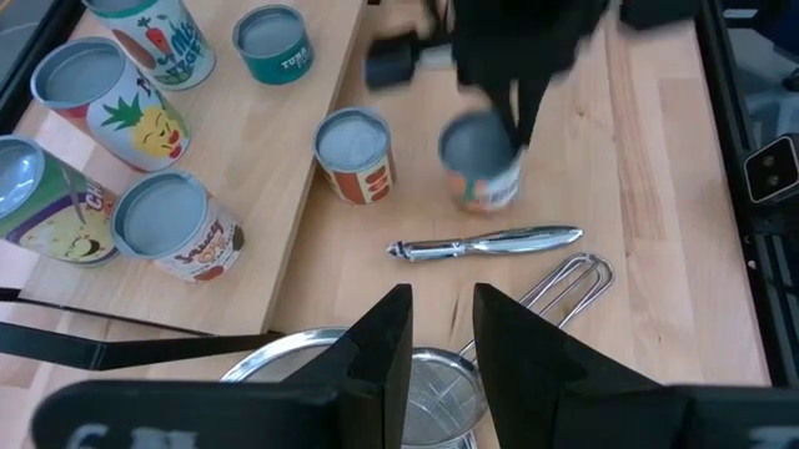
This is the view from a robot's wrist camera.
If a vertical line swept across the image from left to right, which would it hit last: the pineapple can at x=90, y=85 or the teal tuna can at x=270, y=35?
the teal tuna can
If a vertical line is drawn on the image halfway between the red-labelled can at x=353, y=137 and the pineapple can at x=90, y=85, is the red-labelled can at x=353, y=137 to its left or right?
right
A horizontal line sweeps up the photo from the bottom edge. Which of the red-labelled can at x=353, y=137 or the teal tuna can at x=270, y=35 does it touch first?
the red-labelled can
